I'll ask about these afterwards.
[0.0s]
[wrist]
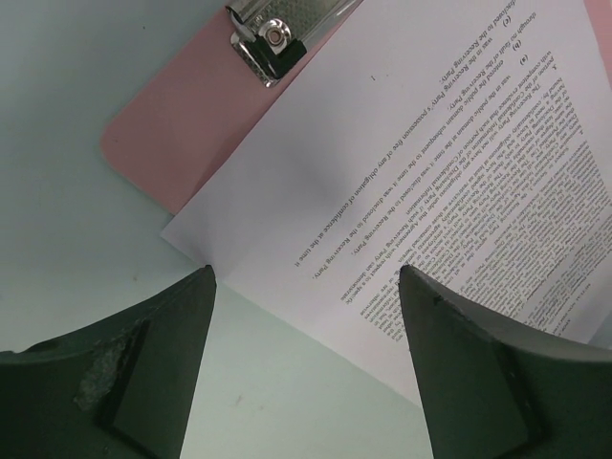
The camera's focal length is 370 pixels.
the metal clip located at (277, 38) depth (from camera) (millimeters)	131
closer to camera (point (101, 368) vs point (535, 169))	point (101, 368)
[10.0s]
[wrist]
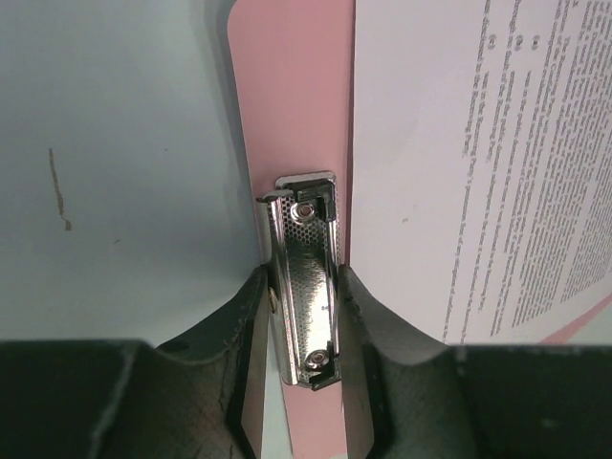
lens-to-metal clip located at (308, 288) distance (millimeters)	144
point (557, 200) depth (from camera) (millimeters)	209
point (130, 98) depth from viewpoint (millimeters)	113
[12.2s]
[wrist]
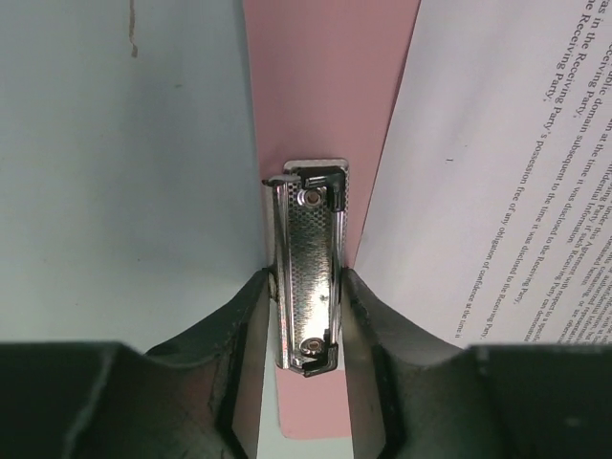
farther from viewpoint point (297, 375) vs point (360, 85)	point (297, 375)
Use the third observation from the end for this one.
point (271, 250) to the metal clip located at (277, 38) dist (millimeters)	83
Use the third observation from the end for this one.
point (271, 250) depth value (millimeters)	167
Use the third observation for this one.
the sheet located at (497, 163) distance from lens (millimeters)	129
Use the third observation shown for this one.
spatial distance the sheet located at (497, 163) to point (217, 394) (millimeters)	118
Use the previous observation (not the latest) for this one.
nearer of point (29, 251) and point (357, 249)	point (29, 251)
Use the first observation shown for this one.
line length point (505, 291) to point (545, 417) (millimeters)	193
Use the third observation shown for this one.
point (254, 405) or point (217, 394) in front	point (217, 394)
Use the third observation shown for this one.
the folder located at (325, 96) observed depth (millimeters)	115
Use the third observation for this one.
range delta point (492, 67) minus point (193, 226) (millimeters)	-24
